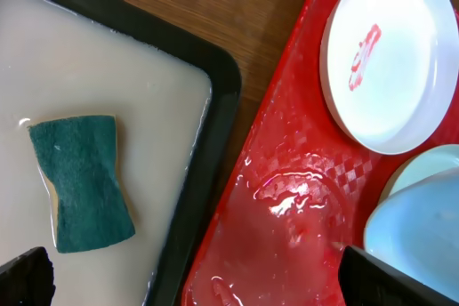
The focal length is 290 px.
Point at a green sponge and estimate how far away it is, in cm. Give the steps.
Pixel: (85, 181)
Endpoints: (70, 118), (94, 249)
Size in pixels = sqrt((94 - 70)^2 + (249 - 118)^2) = 133 px
Physical size ≈ 8.9 cm
Distance = focal length * physical size / size in pixels = 290 * 8.9 / 133 = 19.4 cm
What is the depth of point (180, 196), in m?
0.235
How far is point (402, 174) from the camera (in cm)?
31.2
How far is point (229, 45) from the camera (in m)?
0.238
